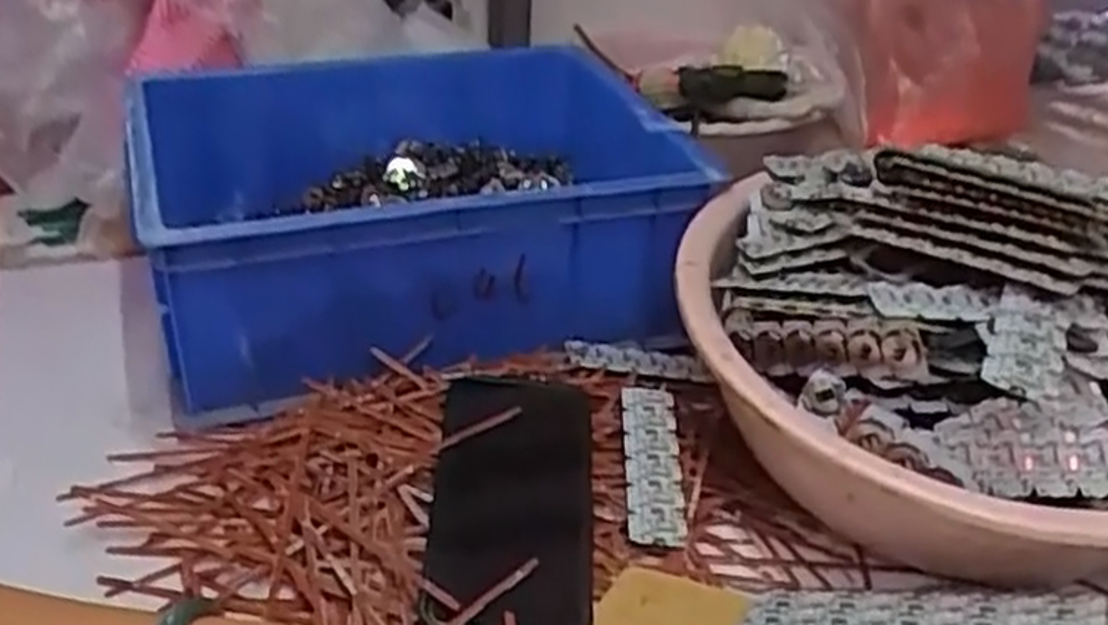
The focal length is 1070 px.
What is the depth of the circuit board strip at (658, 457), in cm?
57.5
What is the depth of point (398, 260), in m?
0.67
